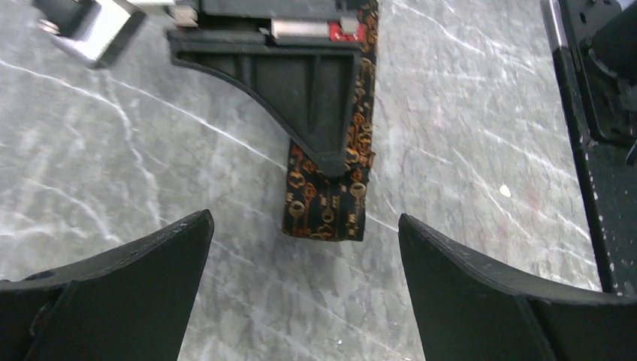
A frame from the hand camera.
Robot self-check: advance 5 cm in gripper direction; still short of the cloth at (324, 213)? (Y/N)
N.
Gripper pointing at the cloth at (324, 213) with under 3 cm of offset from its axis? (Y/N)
N.
